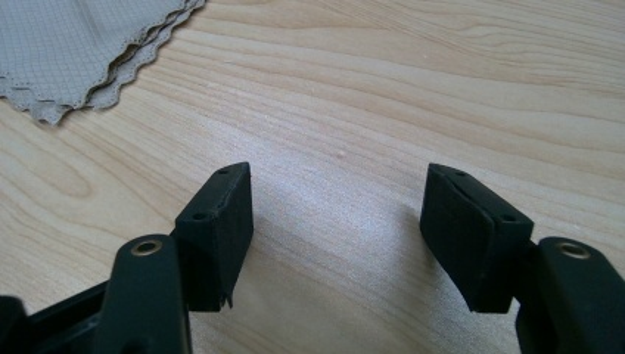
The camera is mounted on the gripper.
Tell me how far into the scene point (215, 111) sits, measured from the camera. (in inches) about 5.2 inches
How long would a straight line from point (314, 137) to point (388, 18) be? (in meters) about 0.083 meters
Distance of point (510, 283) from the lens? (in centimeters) about 7.0 centimeters
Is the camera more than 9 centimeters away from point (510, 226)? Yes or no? no
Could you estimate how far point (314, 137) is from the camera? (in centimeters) about 12.5 centimeters
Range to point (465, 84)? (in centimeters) about 13.9 centimeters
